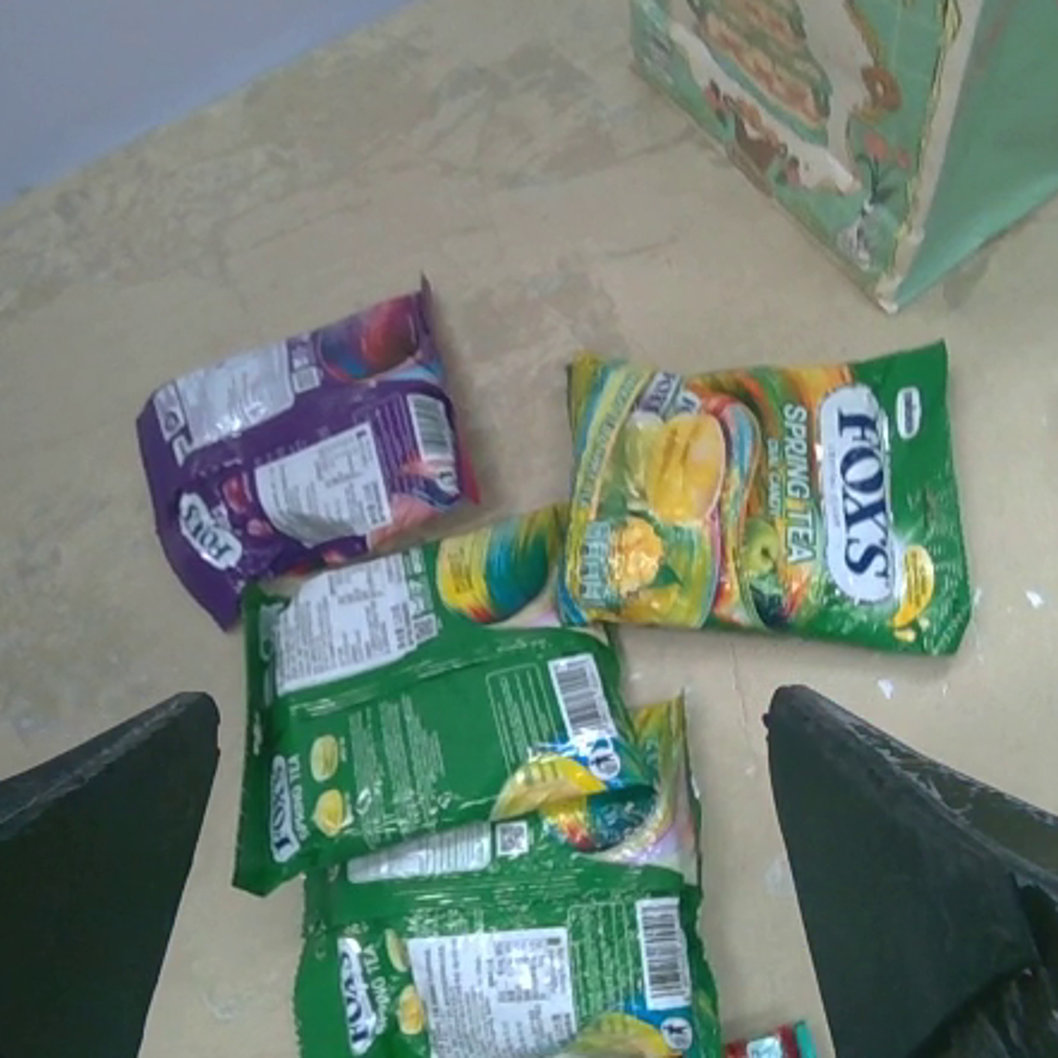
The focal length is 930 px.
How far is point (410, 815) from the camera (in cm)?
34.5
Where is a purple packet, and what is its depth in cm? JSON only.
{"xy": [293, 455], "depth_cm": 42.6}
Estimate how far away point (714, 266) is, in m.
0.454
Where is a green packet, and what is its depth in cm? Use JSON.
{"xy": [532, 941], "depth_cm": 33.2}
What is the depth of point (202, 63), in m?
0.548
